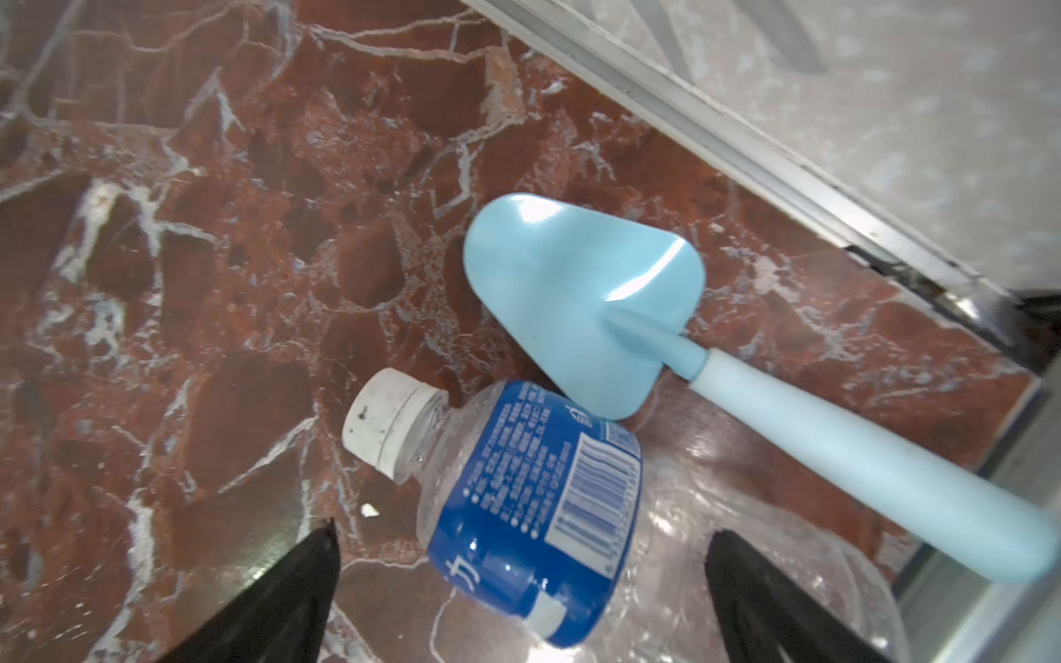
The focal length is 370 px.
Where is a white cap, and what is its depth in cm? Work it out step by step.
Pixel: (395, 396)
Opposite edges: (357, 394), (409, 430)
Size in the image = √((409 - 357)² + (430 - 394)²) = 63 px
Physical size ≈ 2.0 cm
Distance = focal length × physical size / size in the image = 370 × 2.0 / 63 = 11.7 cm
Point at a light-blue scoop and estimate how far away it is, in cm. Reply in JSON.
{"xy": [587, 282], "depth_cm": 14.6}
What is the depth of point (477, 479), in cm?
9.8
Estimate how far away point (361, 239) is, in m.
0.17
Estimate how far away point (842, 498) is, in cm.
14.1
